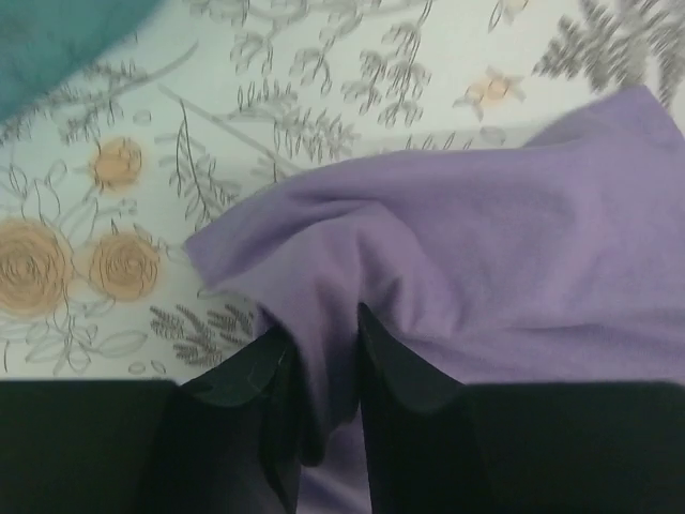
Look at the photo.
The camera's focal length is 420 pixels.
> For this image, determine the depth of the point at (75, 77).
I'd estimate 0.159 m.
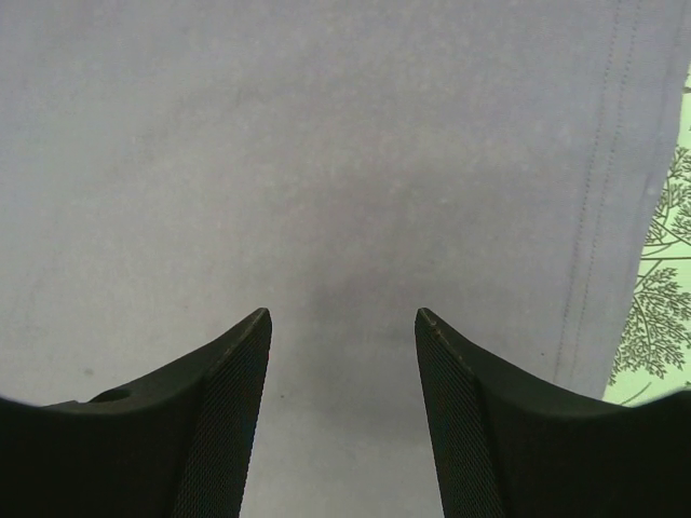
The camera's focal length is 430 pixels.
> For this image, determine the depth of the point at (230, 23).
I'd estimate 0.183 m.
